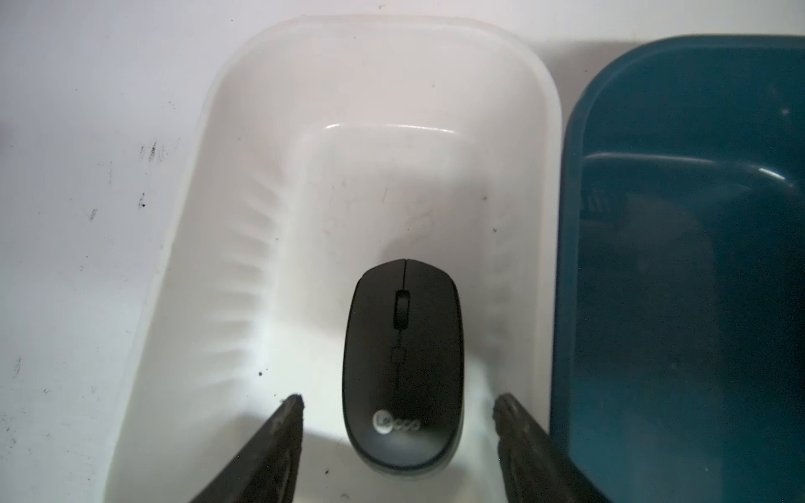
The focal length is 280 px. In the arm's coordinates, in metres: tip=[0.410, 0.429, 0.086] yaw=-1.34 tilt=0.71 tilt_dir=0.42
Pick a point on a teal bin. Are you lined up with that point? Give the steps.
Teal bin: pixel (676, 262)
Going straight down, the gripper lands at: (414, 386)
Gap right in the image ≈ 0.141 m
Gap up in the image ≈ 0.057 m
Image right, in the arm's axes = (cos(yaw), sin(yaw)) = (cos(-1.34), sin(-1.34)) = (0.229, -0.973)
Image up, in the arm's axes = (-sin(yaw), cos(yaw)) = (0.973, 0.229)
Move = gap right × image right + gap up × image up = 0.141 × (0.229, -0.973) + 0.057 × (0.973, 0.229) = (0.088, -0.124) m
Goal = tip + move = (0.410, 0.429) + (0.088, -0.124) = (0.498, 0.305) m
Length of the move = √(0.088² + (-0.124)²) = 0.152 m
Lined up (within 0.02 m)? 0.152 ≥ 0.02, so no
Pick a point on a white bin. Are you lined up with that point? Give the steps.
White bin: pixel (182, 262)
Going straight down, the gripper lands at: (414, 386)
Gap right in the image ≈ -0.101 m
Gap up in the image ≈ 0.049 m
Image right, in the arm's axes = (cos(yaw), sin(yaw)) = (cos(-1.34), sin(-1.34)) = (0.229, -0.973)
Image up, in the arm's axes = (-sin(yaw), cos(yaw)) = (0.973, 0.229)
Move = gap right × image right + gap up × image up = -0.101 × (0.229, -0.973) + 0.049 × (0.973, 0.229) = (0.025, 0.109) m
Goal = tip + move = (0.410, 0.429) + (0.025, 0.109) = (0.435, 0.538) m
Length of the move = √(0.025² + 0.109²) = 0.112 m
Lined up (within 0.02 m)? 0.112 ≥ 0.02, so no
